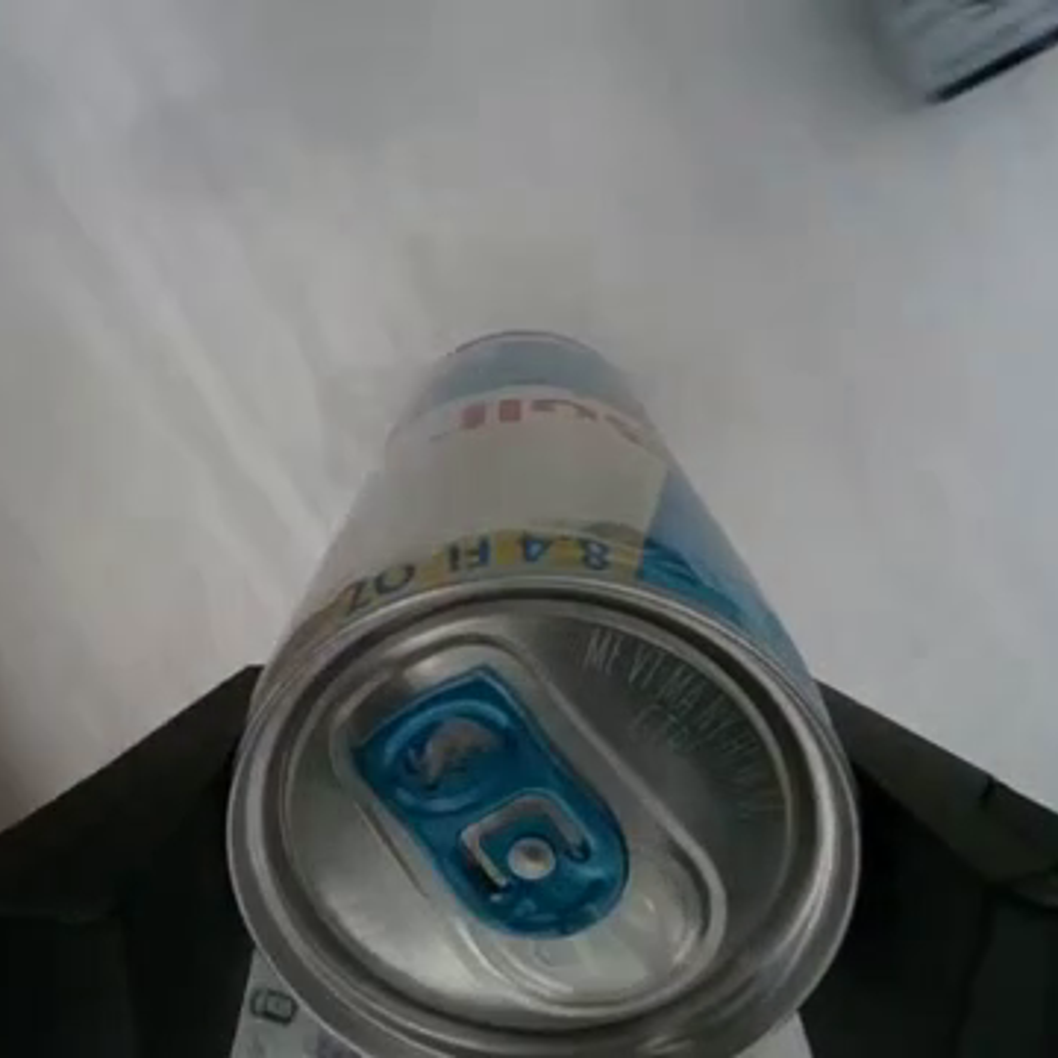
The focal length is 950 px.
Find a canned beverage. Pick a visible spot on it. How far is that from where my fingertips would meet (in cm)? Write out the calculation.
Where the fingertips would meet: pixel (481, 704), depth ~ 11.0 cm
Canned beverage: pixel (545, 803), depth ~ 7.9 cm
Forward = object depth - fingertip depth = 7.9 - 11.0 = -3.1 cm
Right of the fingertips ~ 0.3 cm
Down from the fingertips ~ 0.3 cm
Straight-line distance = sqrt(forward**2 + right**2 + down**2) = sqrt((-3.1)**2 + 0.3**2 + 0.3**2) = 3.1 cm
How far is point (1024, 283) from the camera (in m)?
0.21
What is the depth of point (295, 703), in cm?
7.9
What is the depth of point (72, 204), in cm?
22.7
